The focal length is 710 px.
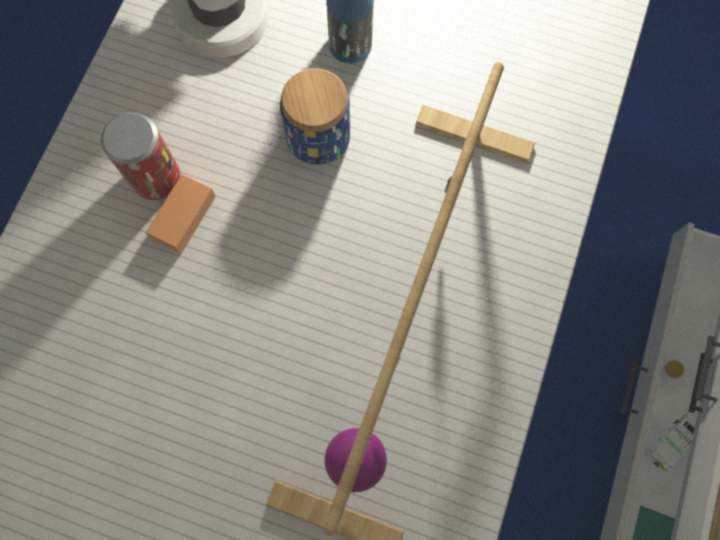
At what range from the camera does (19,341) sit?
0.885 m

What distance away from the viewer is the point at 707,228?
1.843 metres

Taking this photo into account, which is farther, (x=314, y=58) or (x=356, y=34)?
(x=314, y=58)

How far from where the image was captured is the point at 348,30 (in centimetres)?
91.9

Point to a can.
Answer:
(140, 155)

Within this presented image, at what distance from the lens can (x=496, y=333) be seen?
892 millimetres

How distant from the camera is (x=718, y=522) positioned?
1218 mm

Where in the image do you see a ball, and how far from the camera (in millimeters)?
[369,463], 743 millimeters

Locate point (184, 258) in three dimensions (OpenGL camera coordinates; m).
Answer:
(-0.226, 0.014, -0.915)

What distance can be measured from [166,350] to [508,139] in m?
0.522

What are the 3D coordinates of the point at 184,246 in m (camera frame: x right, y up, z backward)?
(-0.225, 0.031, -0.912)

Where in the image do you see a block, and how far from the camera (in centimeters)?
(181, 213), 90.1 centimeters

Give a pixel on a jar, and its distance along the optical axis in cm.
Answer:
[316,116], 85.4 cm

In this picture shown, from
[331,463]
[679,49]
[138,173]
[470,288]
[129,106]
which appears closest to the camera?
[331,463]

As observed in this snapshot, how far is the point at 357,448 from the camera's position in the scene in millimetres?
680

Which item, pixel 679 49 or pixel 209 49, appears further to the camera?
pixel 679 49

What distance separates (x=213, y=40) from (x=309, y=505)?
0.615 metres

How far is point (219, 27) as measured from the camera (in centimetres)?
96.9

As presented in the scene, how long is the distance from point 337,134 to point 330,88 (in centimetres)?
5.6

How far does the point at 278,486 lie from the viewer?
2.719 feet

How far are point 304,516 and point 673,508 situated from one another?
3.447 feet
